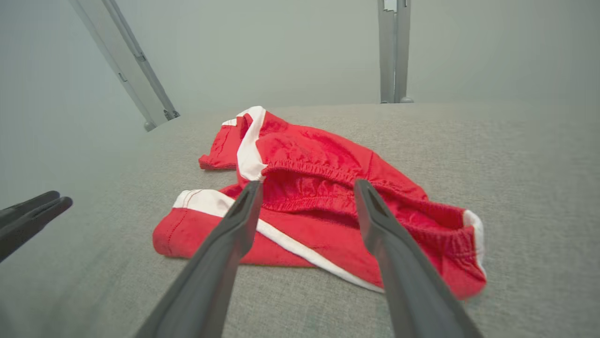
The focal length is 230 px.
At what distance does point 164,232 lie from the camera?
0.227 meters

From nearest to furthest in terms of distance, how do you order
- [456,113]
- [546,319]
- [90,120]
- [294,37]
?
1. [546,319]
2. [456,113]
3. [294,37]
4. [90,120]

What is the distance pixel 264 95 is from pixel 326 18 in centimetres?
32.2

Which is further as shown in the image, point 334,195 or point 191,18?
point 191,18

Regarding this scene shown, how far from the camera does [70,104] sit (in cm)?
75.3

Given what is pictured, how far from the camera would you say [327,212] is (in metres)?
0.219

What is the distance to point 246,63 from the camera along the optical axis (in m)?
0.758

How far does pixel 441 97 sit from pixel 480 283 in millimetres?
584

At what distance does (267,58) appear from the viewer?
0.717 m

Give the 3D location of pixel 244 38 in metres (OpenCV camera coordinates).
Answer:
(-0.169, -0.405, 0.704)

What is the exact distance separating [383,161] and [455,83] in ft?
1.616

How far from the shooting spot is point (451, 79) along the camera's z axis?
56.1 centimetres

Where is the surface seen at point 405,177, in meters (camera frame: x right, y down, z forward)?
(0.099, 0.007, 0.216)

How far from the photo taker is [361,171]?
8.76 inches

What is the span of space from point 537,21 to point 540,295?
56.9 centimetres

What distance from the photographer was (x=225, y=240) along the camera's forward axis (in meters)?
0.077

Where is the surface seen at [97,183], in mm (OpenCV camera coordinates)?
(-359, 24, 398)

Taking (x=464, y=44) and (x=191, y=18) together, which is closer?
(x=464, y=44)

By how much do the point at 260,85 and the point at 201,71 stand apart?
0.842ft

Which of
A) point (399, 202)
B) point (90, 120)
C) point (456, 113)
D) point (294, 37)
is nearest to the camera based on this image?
point (399, 202)

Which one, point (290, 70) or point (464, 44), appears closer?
point (464, 44)

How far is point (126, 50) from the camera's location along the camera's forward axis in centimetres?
89.0

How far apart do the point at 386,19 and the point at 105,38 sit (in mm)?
985
